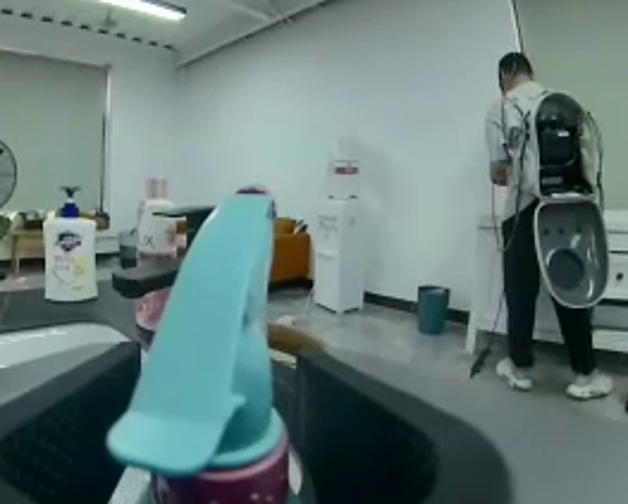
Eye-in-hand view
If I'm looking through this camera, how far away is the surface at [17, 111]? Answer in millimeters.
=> 2872
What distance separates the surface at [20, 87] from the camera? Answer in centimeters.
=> 282.6
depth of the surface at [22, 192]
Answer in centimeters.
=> 310.6
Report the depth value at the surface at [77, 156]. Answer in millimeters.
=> 3520
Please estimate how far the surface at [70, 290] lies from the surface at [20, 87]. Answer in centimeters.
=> 404.9
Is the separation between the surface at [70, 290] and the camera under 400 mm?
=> No
